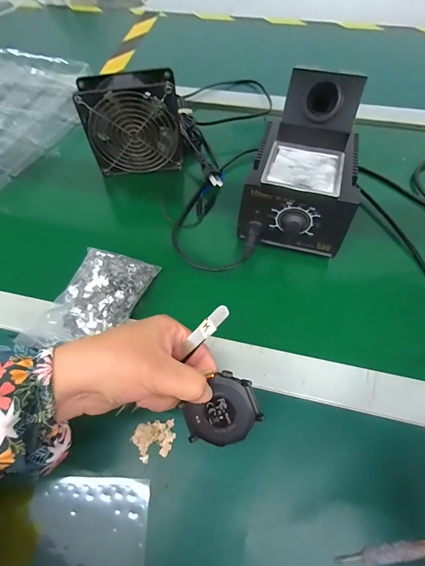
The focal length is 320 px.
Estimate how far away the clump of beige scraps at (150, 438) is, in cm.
28.5
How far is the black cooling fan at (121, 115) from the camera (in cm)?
42.5
